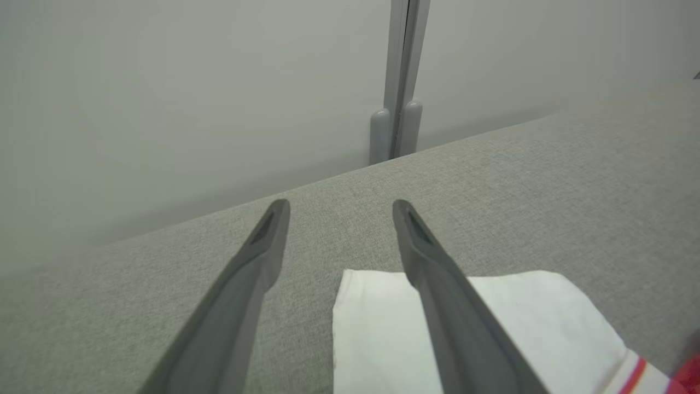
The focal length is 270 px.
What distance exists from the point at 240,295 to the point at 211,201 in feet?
1.71

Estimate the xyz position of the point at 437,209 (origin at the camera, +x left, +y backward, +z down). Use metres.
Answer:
(-0.064, -0.199, 0.014)

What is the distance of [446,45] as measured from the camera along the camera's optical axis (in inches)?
17.74

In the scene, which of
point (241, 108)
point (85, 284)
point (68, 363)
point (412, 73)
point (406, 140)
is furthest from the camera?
point (406, 140)

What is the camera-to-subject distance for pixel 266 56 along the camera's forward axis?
36.9cm

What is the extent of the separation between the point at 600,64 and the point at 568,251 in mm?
702

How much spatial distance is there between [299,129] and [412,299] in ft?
1.26

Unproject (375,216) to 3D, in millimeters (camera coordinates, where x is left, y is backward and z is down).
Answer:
(-19, -200, 20)

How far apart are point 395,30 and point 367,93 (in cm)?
10.4

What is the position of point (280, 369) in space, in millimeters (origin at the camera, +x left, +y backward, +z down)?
(35, -133, 90)

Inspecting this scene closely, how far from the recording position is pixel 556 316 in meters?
0.14

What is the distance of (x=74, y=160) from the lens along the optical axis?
1.248ft

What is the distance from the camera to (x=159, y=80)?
13.63 inches

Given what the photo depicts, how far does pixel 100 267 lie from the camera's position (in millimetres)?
191

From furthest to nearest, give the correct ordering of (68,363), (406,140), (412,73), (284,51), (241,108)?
1. (406,140)
2. (412,73)
3. (241,108)
4. (284,51)
5. (68,363)

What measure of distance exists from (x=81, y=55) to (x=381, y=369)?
17.60 inches

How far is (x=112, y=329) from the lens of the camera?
15.4cm

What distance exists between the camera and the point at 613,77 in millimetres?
648

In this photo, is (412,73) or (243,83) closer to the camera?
(243,83)

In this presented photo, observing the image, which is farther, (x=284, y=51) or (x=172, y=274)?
(x=284, y=51)

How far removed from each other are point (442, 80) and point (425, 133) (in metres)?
0.12

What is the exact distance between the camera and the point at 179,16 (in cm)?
30.4
